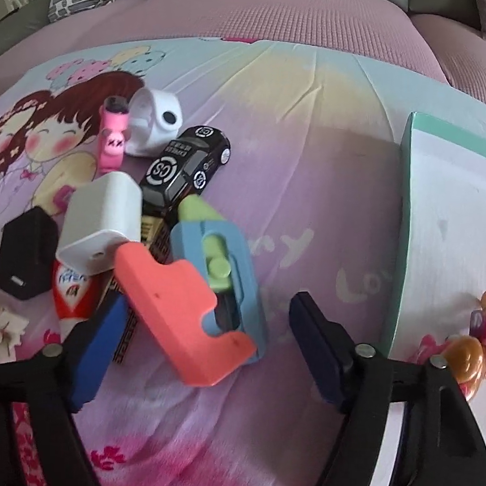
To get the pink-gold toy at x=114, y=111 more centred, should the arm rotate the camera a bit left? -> yes
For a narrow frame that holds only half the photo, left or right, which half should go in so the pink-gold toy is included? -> left
